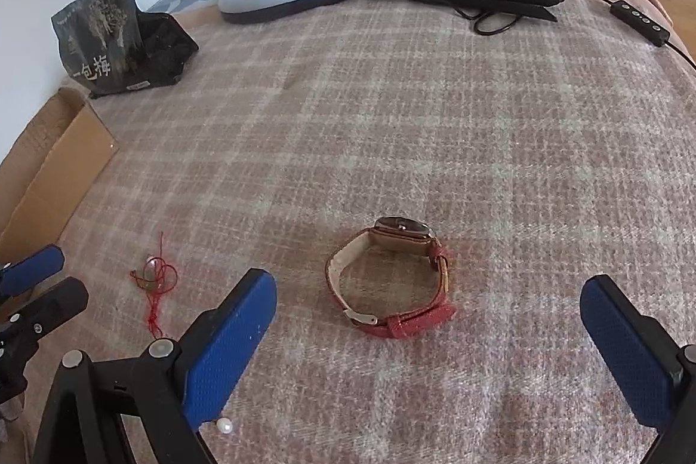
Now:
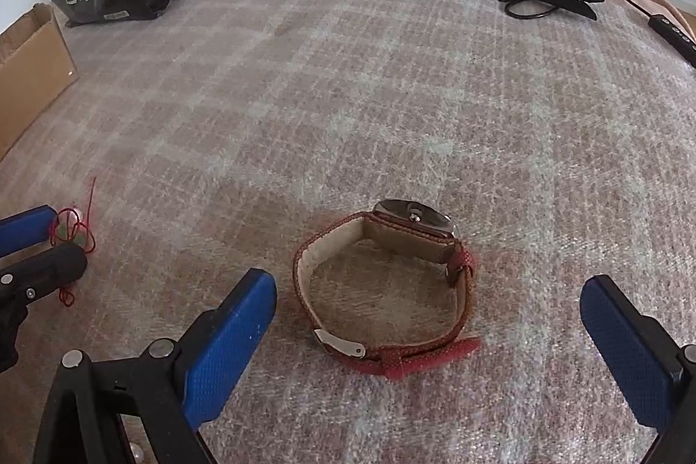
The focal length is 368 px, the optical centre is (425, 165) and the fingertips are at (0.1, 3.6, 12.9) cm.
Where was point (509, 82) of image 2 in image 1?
[476, 101]
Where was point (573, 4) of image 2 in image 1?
[535, 11]
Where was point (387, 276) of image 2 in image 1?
[392, 269]
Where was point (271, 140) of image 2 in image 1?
[297, 182]
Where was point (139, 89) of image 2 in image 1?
[180, 153]
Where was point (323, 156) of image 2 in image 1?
[337, 189]
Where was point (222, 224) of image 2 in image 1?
[271, 250]
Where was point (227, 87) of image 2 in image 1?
[253, 142]
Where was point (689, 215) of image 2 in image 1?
[635, 192]
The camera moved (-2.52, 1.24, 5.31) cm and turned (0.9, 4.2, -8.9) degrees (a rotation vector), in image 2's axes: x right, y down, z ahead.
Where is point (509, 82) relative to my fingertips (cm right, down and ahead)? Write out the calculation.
In image 1: (476, 101)
Lens distortion: small
With the camera's turn undone = (476, 101) rotated by (-0.9, -4.2, 8.9) degrees = (457, 114)
Disparity in x = 457 − 509 = -52 px
Pixels from centre = 457 − 425 = 32 px
Depth = (focal length × move right − pixels from centre × move ahead) / disparity = (368 × (-2.52) − 32 × 5.31) / (-52) = (-927.36 − 169.92) / (-52) = -1097.28 / (-52) = 21.1 cm
Right of the camera ≈ 5.0 cm
Down from the camera ≈ -5.0 cm
From the fingertips = (right, down, depth) − fingertips = (5.0, -5.0, 21.1) − (0.1, 3.6, 12.9) = (4.9, -8.6, 8.2) cm
Is that point where the fingertips would close? no
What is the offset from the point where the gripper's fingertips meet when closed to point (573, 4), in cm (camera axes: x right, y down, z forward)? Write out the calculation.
In image 1: (535, 11)
Lens distortion: too large to triangulate
Depth ≈ 27.5 cm
Right of the camera ≈ 12.7 cm
Down from the camera ≈ -13.8 cm
From the fingertips = (right, down, depth) − fingertips = (12.7, -13.8, 27.5) − (0.1, 3.6, 12.9) = (12.6, -17.4, 14.6) cm
Is that point where the fingertips would close? no
